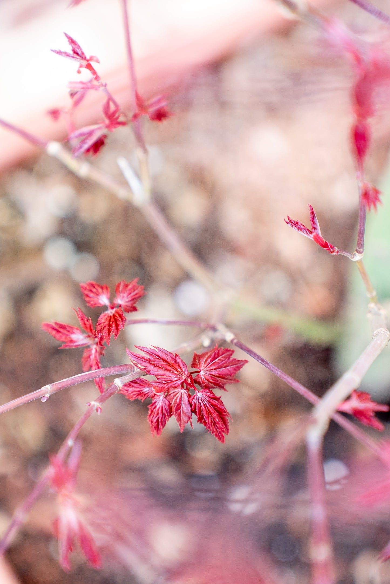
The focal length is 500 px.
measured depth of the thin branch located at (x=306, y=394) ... 12.9 centimeters.
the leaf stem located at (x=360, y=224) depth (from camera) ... 12.2 centimeters.
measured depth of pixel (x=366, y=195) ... 12.6 centimeters.
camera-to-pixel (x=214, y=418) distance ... 11.8 centimeters.
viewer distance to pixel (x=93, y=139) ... 13.9 centimeters.
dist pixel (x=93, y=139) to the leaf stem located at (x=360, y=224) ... 7.5 centimeters.
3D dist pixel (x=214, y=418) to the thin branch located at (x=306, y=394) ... 2.7 centimeters.
